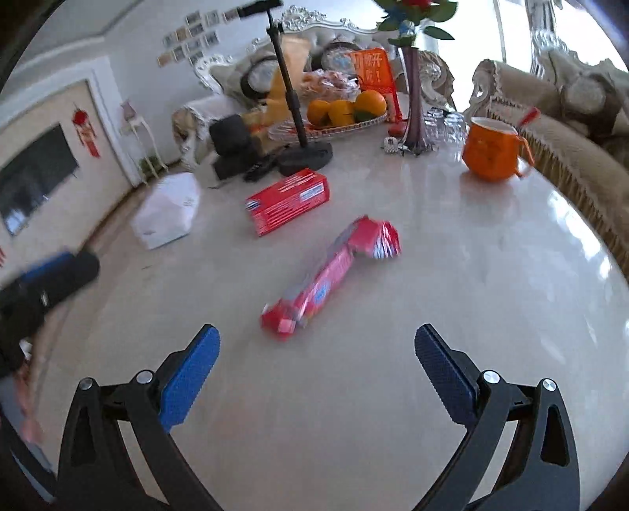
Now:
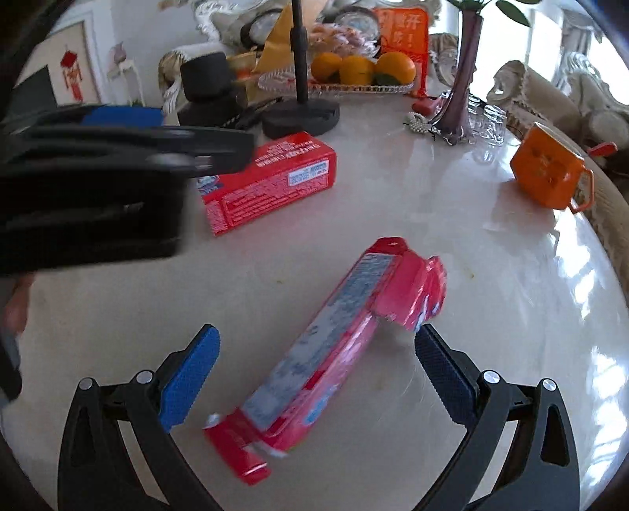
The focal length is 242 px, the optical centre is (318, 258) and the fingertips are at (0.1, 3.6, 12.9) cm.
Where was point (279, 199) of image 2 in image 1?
[297, 210]
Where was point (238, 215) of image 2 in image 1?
[273, 221]
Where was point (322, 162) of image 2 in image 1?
[319, 184]
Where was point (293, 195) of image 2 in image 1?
[305, 207]
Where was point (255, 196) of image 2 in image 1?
[282, 209]
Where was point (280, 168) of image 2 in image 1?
[295, 191]
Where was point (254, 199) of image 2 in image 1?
[282, 211]
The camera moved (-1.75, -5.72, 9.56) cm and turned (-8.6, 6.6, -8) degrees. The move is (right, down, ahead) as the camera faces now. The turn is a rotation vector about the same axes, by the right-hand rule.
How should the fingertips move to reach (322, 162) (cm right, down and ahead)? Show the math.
Match in image 1: (319, 184)
Lens distortion: too large to triangulate
Depth ~ 16.8 cm
Right of the camera ~ 0.3 cm
Down from the camera ~ -7.1 cm
From the fingertips = (right, down, depth) - fingertips = (0.3, -7.1, 16.8) - (0.1, 3.6, 12.9) = (0.2, -10.7, 3.9) cm
Is that point where the fingertips would close? no
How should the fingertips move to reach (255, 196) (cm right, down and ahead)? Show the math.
Match in image 1: (282, 209)
Lens distortion: too large to triangulate
Depth ~ 15.9 cm
Right of the camera ~ -4.4 cm
Down from the camera ~ -4.3 cm
From the fingertips = (right, down, depth) - fingertips = (-4.4, -4.3, 15.9) - (0.1, 3.6, 12.9) = (-4.5, -7.9, 3.0) cm
Is that point where the fingertips would close? no
